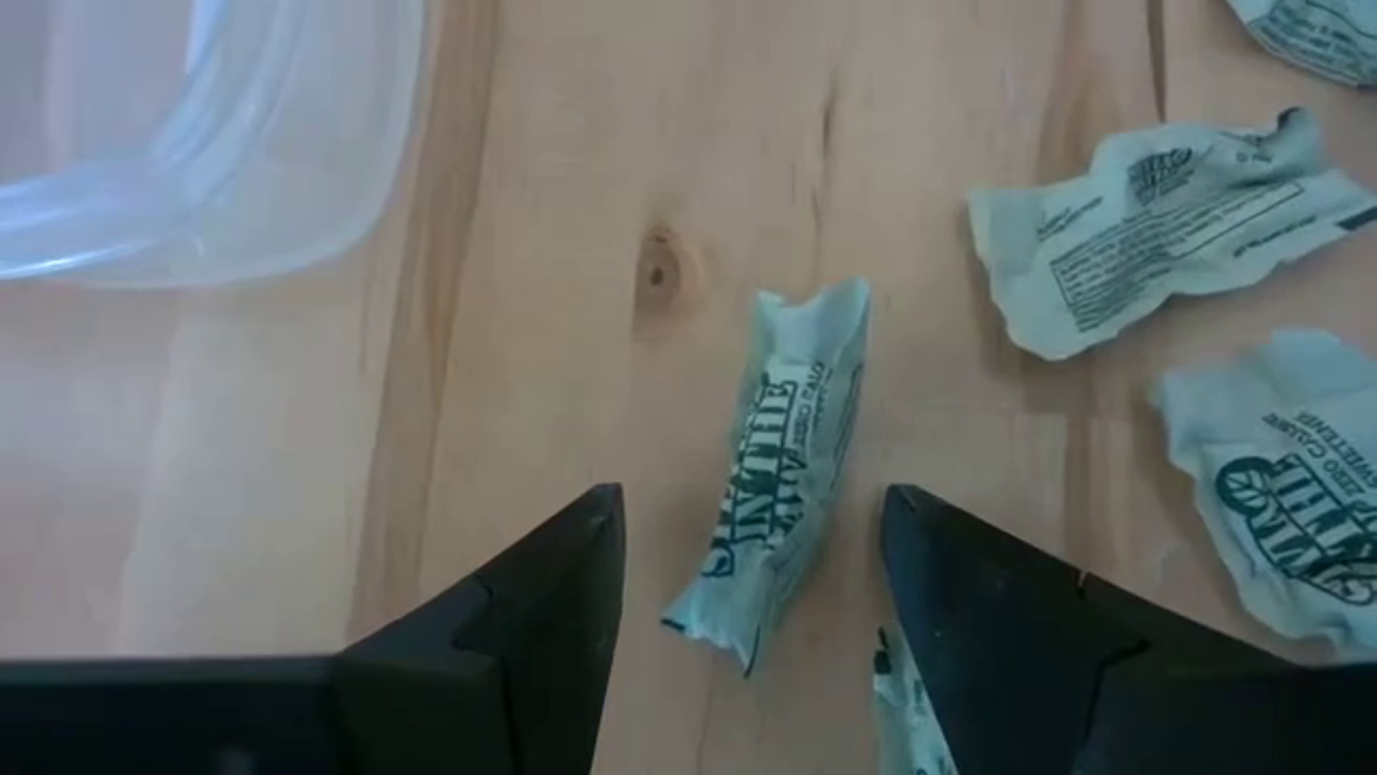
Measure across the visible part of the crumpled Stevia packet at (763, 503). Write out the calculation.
Actual span ≈ 6.0 cm
Opposite edges: (721, 649), (828, 286)
Span in the image = √((828 - 721)² + (649 - 286)²) = 378 px
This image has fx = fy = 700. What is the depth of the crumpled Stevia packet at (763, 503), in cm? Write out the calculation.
Depth = focal length · actual span / span in the image = 700 · 6.0 / 378 = 11.1 cm
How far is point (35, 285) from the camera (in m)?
0.135
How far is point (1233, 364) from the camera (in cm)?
10.6
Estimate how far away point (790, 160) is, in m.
0.121
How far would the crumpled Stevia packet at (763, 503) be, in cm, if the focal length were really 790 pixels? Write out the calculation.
Depth = focal length · actual span / span in the image = 790 · 6.0 / 378 = 12.5 cm
